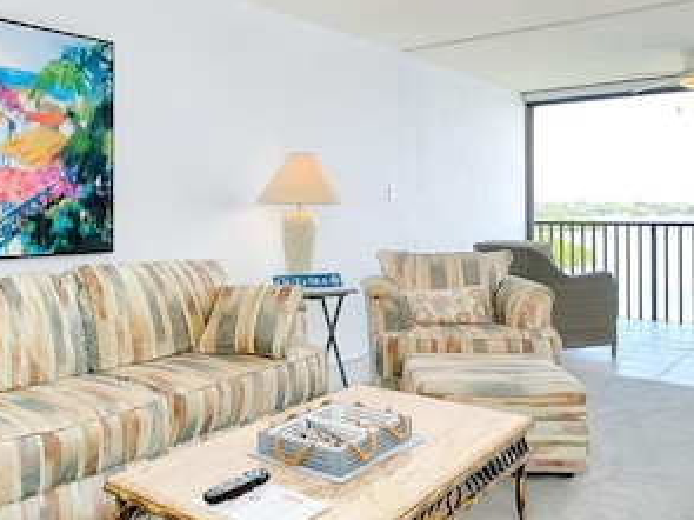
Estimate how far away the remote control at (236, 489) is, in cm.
167.8
